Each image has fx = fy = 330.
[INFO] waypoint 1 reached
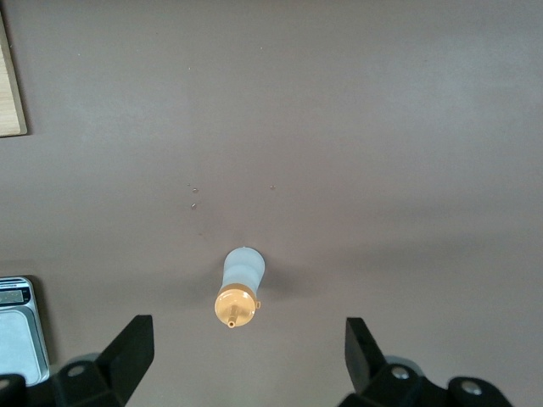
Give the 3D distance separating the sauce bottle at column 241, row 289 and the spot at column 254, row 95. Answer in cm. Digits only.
30.7
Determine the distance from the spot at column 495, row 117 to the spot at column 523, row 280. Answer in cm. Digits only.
29.8
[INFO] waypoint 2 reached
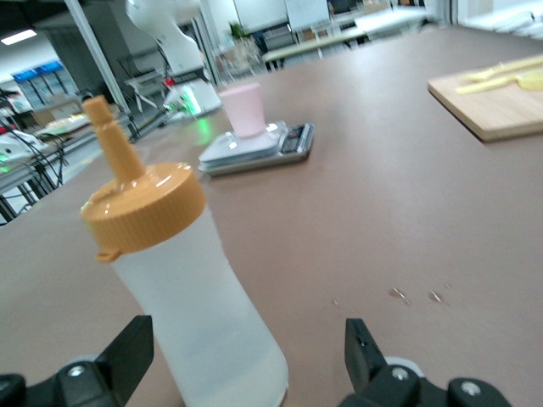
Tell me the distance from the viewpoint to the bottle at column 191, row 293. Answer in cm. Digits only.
15.3
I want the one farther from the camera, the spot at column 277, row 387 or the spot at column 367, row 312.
spot at column 367, row 312
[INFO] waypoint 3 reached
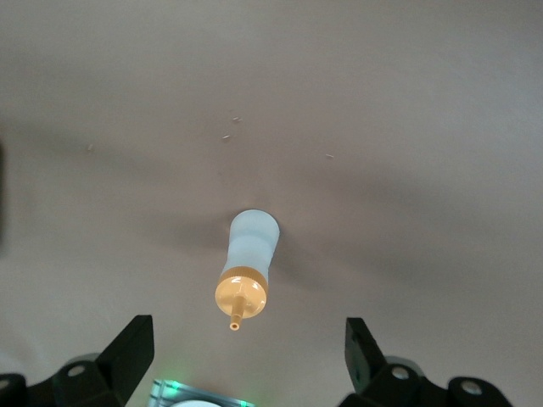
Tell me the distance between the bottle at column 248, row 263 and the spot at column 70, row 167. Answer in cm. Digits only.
30.4
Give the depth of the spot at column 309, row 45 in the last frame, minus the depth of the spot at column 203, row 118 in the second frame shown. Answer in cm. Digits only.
-68.9
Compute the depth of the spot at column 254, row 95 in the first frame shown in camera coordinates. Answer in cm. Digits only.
53.3
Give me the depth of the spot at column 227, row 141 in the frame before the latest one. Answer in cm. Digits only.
62.7
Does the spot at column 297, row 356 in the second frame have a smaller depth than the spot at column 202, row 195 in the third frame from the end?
yes
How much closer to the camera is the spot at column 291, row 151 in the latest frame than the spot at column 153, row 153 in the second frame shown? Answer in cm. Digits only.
42.6
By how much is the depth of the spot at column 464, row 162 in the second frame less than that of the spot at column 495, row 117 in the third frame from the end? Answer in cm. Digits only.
13.7
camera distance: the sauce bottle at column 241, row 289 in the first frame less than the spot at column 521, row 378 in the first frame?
yes
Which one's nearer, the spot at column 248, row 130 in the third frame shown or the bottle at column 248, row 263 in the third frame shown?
bottle at column 248, row 263 in the third frame shown
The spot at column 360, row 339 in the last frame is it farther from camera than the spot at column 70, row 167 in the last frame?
no
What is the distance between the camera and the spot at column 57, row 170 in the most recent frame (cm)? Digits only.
46.3
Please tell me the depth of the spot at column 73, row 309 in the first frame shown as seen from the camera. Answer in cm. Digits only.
59.7
